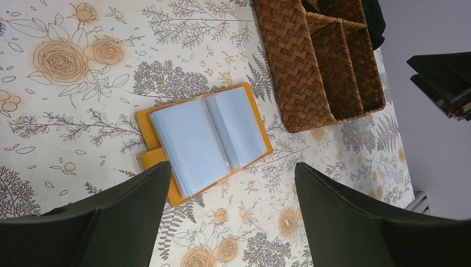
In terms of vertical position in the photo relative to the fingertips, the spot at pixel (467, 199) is further down.
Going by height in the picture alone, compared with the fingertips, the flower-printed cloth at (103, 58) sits higher.
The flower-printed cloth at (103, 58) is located 18 centimeters from the end effector's fingertips.
